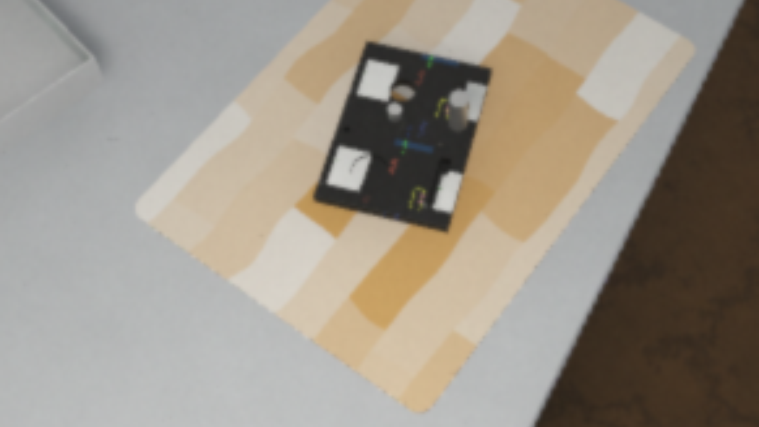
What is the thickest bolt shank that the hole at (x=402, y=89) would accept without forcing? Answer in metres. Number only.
0.018
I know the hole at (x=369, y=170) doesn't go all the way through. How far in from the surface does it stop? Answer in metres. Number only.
0.003
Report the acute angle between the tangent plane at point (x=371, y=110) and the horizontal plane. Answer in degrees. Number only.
0
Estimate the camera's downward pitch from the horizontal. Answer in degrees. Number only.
64
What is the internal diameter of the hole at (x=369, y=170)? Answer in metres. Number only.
0.026
